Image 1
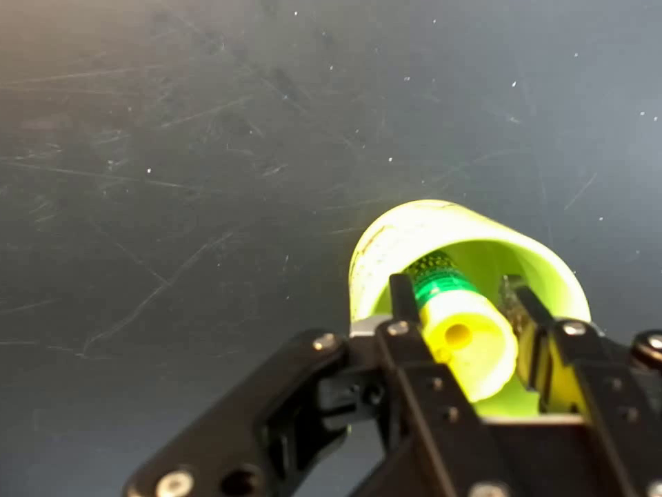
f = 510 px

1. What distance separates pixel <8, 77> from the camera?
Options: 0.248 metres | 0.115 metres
0.248 metres
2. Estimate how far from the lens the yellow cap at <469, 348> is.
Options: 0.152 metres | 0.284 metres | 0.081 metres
0.152 metres
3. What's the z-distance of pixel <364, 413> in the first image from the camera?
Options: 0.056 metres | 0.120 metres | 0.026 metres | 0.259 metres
0.120 metres
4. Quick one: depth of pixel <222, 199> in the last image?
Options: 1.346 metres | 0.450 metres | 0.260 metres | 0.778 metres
0.260 metres
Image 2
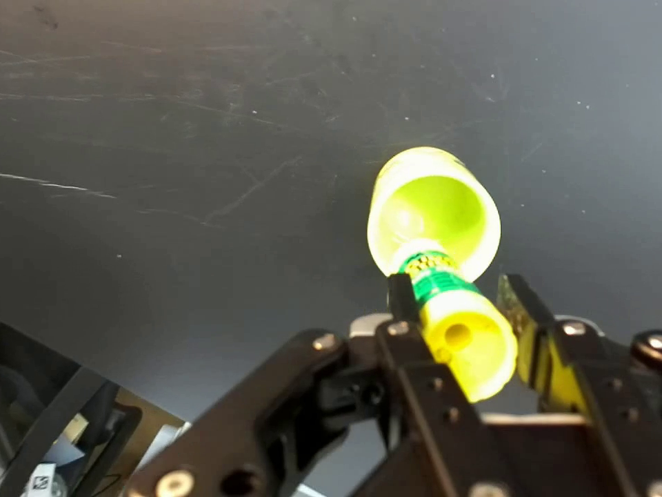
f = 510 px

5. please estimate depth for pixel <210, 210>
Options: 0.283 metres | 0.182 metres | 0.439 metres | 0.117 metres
0.439 metres
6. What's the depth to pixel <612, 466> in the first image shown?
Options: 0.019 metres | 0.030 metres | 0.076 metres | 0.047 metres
0.076 metres
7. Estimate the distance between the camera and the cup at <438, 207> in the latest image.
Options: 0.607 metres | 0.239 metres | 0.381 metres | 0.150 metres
0.381 metres
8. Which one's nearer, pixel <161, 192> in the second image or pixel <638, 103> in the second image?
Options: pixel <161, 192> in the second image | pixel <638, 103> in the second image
pixel <638, 103> in the second image
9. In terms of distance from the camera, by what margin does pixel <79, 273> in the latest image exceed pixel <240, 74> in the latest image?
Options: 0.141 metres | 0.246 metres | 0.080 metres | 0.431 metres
0.080 metres
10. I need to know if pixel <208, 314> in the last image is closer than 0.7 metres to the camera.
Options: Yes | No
Yes
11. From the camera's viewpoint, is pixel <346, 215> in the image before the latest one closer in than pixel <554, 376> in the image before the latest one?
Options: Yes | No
No
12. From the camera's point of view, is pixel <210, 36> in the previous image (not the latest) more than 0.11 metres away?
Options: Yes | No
Yes
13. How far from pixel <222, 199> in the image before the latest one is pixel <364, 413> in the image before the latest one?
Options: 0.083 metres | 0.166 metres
0.166 metres
